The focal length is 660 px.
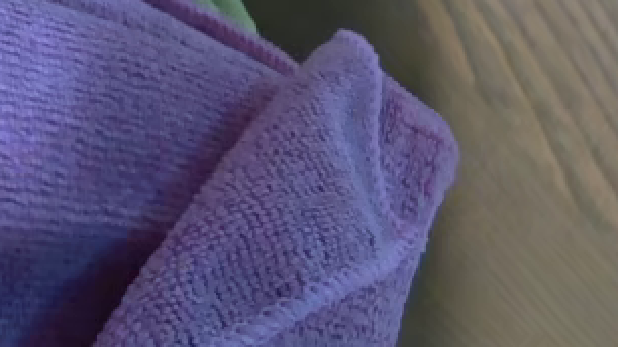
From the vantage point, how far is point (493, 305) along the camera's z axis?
0.284 m

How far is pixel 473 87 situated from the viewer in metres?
0.269

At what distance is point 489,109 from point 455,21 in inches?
1.52

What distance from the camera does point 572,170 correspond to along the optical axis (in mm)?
300

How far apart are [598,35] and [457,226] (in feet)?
0.353

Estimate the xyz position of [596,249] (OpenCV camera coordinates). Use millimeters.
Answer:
(129, 35, 312)

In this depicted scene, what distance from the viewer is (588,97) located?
11.87 inches

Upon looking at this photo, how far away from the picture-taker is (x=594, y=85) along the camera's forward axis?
0.992 feet

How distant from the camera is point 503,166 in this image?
0.919ft

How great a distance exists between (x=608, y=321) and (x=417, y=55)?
0.166 metres

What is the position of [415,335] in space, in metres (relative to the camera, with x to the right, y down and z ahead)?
(0.041, 0.065, 0.264)

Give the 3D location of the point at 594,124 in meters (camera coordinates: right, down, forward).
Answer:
(0.123, -0.021, 0.304)

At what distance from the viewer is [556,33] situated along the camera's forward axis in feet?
0.947

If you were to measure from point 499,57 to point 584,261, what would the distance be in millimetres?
104

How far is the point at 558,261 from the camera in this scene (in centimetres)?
30.0

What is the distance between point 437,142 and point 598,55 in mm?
160

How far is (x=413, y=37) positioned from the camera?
252 millimetres

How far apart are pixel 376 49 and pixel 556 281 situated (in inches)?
5.41
